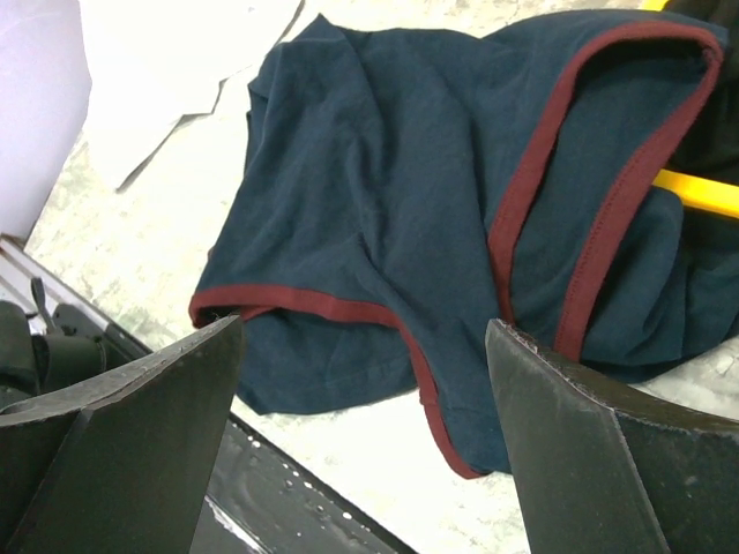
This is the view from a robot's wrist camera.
- In the left-right direction, how far is the yellow bin at 699,193 from the fingers?
- Right by 16.2 cm
- how much further does the gripper need to advance to be level with the yellow bin at 699,193
- ~9.2 cm
